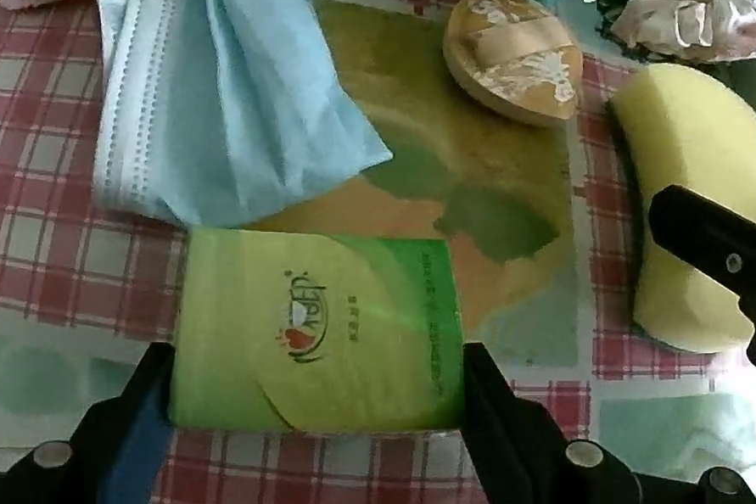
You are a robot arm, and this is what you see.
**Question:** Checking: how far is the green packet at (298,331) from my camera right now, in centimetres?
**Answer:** around 10.6 centimetres

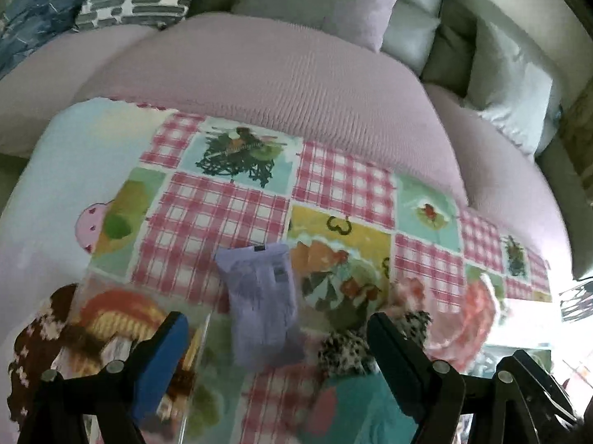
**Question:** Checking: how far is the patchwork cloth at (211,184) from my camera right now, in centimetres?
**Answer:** around 24.1 centimetres

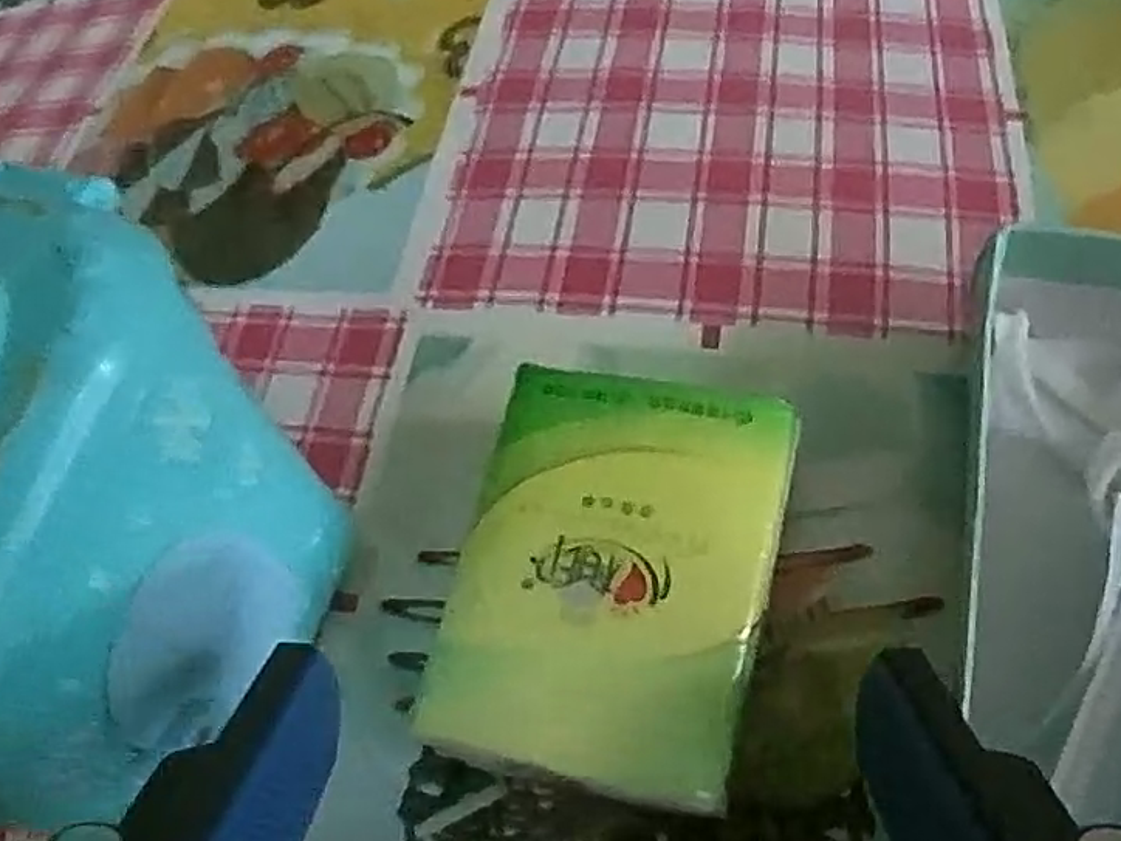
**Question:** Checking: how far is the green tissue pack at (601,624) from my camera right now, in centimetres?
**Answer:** around 13.2 centimetres

